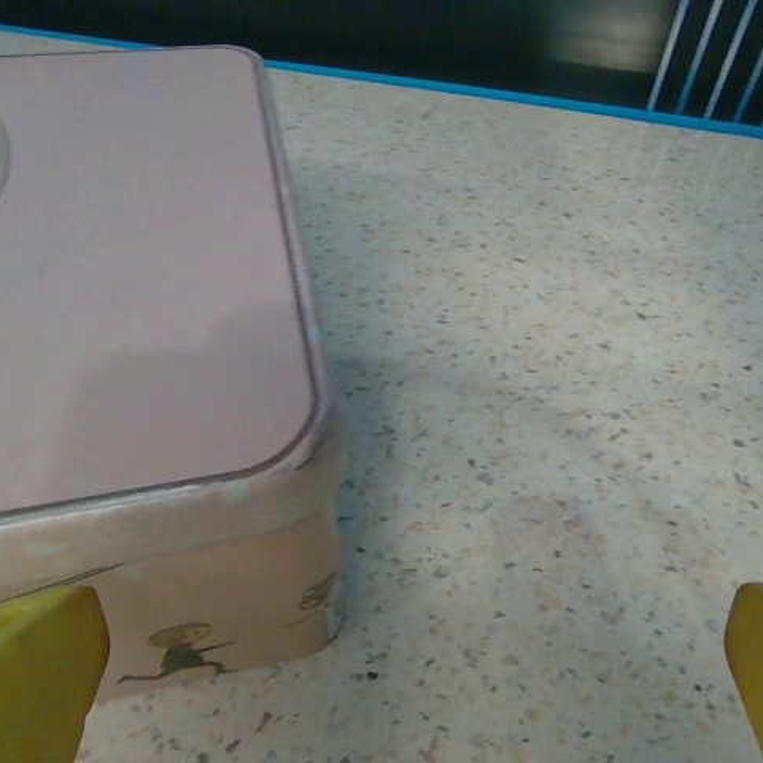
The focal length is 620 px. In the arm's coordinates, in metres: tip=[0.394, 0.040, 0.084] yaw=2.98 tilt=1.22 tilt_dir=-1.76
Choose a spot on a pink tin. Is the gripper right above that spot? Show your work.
Pink tin: at (86, 286)
Going straight down, the gripper lands at: (396, 748)
Error right in the picture ≈ -0.066 m
Error up in the picture ≈ 0.061 m
Picture right, in the arm's axes = (cos(yaw), sin(yaw)) = (cos(2.98), sin(2.98)) = (-0.987, 0.161)
Picture up, in the arm's axes = (-sin(yaw), cos(yaw)) = (-0.161, -0.987)
Move = error right × picture right + error up × picture up = -0.066 × (-0.987, 0.161) + 0.061 × (-0.161, -0.987) = (0.055, -0.071) m
Goal = tip + move = (0.394, 0.040) + (0.055, -0.071) = (0.449, -0.031) m
Distance to move = √(0.055² + (-0.071)²) = 0.090 m
Lined up (within 0.02 m)? 0.090 ≥ 0.02, so no
